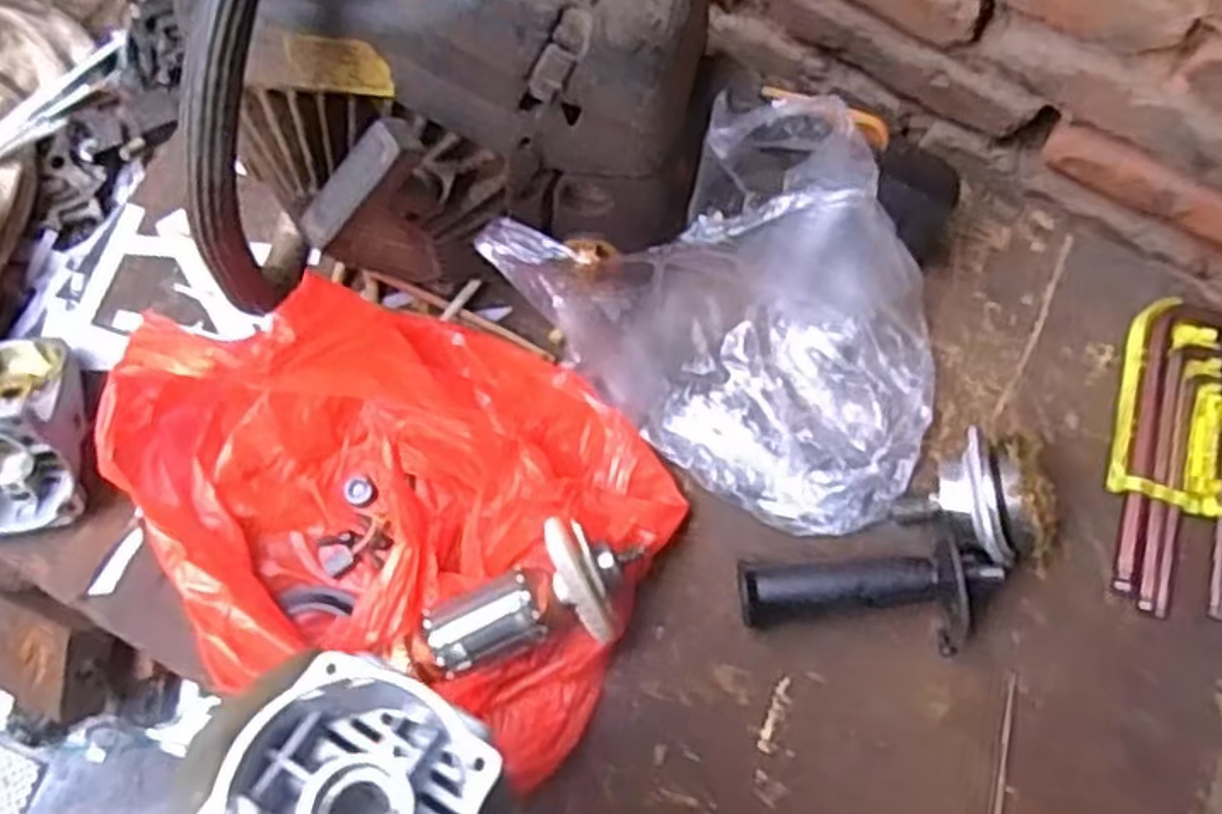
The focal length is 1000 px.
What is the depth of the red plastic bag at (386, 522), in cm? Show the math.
Opposite edges: (102, 390), (648, 571)
Real size ≈ 29.5 cm
Size in pixels = sqrt((648 - 102)^2 + (571 - 390)^2) = 575 px
Depth = focal length * real size / size in pixels = 1000 * 29.5 / 575 = 51.3 cm
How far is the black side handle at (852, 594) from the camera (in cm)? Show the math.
Opposite edges: (739, 569), (987, 602)
Real size ≈ 12.7 cm
Size in pixels = sqrt((987 - 739)^2 + (602 - 569)^2) = 250 px
Depth = focal length * real size / size in pixels = 1000 * 12.7 / 250 = 50.8 cm
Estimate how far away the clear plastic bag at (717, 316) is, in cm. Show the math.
Opposite edges: (711, 120), (910, 484)
Real size ≈ 21.1 cm
Size in pixels = sqrt((910 - 711)^2 + (484 - 120)^2) = 415 px
Depth = focal length * real size / size in pixels = 1000 * 21.1 / 415 = 50.8 cm
